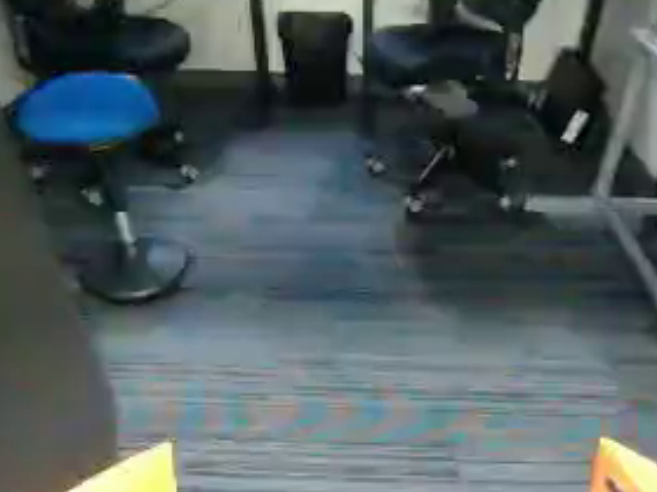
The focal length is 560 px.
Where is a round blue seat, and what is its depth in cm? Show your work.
Pixel: (90, 107)
Endpoints: (20, 110), (156, 110)
Size in the image = 156 − 20 = 136 px
Real size ≈ 31.2 cm
Depth = focal length × real size / size in the image = 560 × 31.2 / 136 = 128.5 cm
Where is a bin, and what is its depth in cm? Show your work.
Pixel: (316, 36)
Endpoints: (286, 58), (347, 58)
Size in the image = 347 − 286 = 61 px
Real size ≈ 31.4 cm
Depth = focal length × real size / size in the image = 560 × 31.4 / 61 = 288.3 cm
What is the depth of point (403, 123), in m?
2.791
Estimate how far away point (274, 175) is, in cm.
234.1
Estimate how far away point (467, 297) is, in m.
1.725
